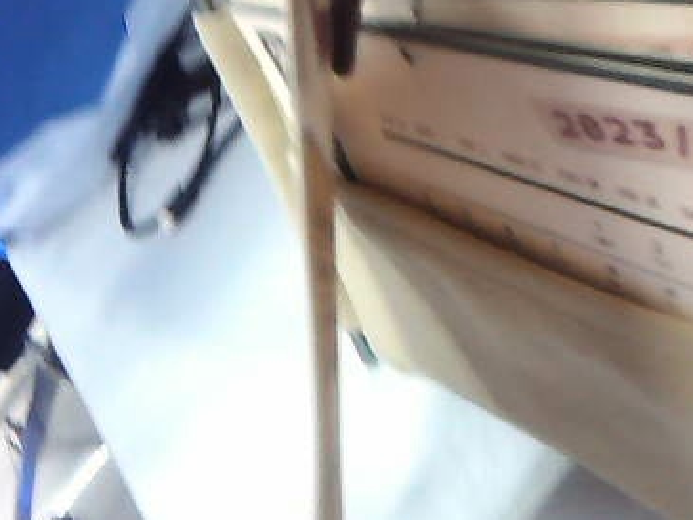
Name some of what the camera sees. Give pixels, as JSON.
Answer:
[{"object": "page", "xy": [621, 195]}]

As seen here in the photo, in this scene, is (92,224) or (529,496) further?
(92,224)

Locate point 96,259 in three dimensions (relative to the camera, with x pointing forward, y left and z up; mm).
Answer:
(482, 134, 0)

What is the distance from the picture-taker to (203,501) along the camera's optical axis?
1.041ft

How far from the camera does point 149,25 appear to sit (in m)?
0.548

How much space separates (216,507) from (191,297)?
0.371 ft

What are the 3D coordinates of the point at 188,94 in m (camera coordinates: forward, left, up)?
(0.493, 0.087, 0.091)

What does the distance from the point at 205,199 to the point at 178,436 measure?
0.131m

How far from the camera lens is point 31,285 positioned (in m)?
0.523

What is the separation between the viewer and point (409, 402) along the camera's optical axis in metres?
0.274

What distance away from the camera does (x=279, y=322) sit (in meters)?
0.342

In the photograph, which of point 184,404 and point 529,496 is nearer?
point 529,496

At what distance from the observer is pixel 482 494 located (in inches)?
9.36

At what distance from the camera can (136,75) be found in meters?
0.518

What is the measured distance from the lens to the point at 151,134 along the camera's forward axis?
0.506m

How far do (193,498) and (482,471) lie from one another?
12.7cm

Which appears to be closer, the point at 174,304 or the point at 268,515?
the point at 268,515

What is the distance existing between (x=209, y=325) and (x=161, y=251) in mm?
77
